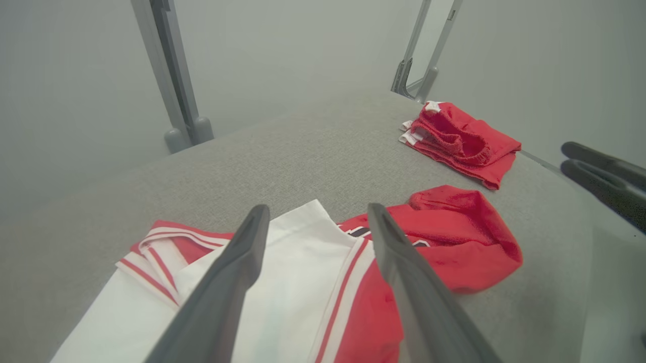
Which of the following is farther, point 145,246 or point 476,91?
point 476,91

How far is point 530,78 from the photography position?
843 mm

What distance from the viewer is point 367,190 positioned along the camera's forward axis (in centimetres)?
30.5

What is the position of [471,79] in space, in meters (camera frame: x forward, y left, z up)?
(0.980, -0.601, 0.463)

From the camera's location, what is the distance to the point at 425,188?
12.63 inches

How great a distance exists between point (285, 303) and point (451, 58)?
1180 millimetres

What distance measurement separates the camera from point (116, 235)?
0.232m

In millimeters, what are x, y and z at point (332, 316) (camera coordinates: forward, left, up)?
(167, -7, -83)

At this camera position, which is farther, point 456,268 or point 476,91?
point 476,91

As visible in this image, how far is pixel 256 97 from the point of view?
2.284 feet

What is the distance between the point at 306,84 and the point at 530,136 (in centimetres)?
86.4

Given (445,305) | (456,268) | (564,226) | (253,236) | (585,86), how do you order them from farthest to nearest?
(585,86) → (564,226) → (456,268) → (253,236) → (445,305)

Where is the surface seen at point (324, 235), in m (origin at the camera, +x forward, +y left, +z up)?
(0.197, -0.002, -0.033)

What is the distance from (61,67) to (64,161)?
0.568 ft

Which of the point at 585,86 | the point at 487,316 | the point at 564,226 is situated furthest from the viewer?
the point at 585,86

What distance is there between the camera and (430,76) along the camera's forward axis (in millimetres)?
1077

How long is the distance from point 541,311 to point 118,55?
0.712 meters

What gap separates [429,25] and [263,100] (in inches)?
33.01

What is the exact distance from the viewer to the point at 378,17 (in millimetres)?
856

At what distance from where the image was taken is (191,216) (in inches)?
9.96

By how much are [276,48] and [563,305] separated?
2.445ft

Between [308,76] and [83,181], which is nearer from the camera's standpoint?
[83,181]

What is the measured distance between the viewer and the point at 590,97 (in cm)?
74.5
